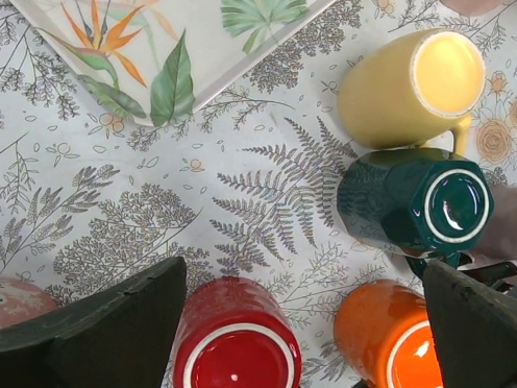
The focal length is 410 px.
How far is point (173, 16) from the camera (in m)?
0.30
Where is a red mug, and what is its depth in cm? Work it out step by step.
Position in the image: (237, 368)
Edges: (175, 361), (298, 347)
Size in the image = √((298 - 175)² + (361 - 347)²) = 124 px
Real size ≈ 7.7 cm
Distance from the camera = focal length × real size / size in the image = 410 × 7.7 / 124 = 25.5 cm
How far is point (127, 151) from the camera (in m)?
0.31
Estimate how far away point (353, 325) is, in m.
0.33
